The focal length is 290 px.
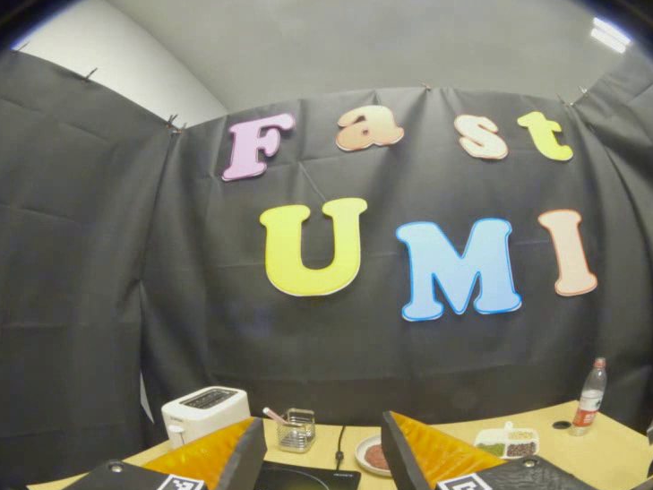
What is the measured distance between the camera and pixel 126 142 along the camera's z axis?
100.5cm

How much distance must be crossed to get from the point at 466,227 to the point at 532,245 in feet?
0.838

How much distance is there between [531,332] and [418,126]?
0.953 metres

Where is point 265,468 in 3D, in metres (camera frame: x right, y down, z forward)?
(-0.123, 0.494, 0.393)

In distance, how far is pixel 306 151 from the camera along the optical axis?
1074 mm

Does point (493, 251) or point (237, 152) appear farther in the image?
point (237, 152)

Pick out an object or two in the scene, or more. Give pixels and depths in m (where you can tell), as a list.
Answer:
- white toaster (204,413): 0.472 m
- red label (589,398)
- small wire basket (296,430)
- light wooden desk (603,456)

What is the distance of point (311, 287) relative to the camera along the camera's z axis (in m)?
0.873

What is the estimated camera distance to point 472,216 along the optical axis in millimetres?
862

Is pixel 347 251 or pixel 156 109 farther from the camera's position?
pixel 156 109

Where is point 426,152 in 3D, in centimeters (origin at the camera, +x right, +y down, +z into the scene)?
(36.9, -39.9, 97.7)

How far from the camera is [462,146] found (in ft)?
3.173

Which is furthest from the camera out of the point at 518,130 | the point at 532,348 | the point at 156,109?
the point at 156,109

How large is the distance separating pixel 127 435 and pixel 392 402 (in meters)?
0.949

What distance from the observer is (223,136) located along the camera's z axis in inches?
47.41

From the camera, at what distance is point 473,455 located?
2.96 inches

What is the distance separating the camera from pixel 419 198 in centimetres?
91.6

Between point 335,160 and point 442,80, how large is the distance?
205.0cm
